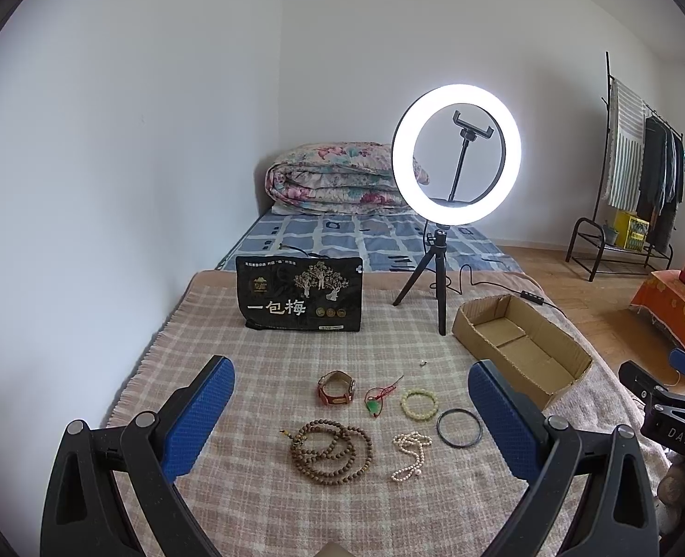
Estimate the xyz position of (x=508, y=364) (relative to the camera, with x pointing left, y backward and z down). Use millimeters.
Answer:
(-256, -375, 133)

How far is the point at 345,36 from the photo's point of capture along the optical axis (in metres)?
1.267

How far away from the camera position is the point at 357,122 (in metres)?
1.534

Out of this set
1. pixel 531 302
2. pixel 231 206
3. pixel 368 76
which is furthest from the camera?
pixel 368 76

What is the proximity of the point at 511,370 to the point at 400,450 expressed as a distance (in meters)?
0.208

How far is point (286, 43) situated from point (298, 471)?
6.428 feet

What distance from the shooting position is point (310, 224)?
1.155 m

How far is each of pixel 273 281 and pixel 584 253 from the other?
2.548 m

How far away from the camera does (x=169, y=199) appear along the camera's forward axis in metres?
0.551

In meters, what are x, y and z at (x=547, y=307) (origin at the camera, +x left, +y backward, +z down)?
(-0.532, -0.602, 0.077)

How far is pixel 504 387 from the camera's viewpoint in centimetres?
8.2

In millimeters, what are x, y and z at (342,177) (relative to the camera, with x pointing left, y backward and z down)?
(-1, -1227, -452)

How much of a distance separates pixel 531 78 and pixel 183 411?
2318 millimetres

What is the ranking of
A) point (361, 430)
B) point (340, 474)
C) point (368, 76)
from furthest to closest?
point (368, 76), point (361, 430), point (340, 474)

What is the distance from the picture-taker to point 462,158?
428mm

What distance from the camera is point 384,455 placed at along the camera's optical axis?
0.318 meters

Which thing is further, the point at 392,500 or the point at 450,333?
the point at 450,333

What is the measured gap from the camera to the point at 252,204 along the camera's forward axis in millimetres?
1192

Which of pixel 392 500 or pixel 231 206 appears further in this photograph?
pixel 231 206

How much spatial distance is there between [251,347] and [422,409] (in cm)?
31.4

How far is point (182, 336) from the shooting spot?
1.648 feet

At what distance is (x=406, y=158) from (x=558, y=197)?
2074 millimetres
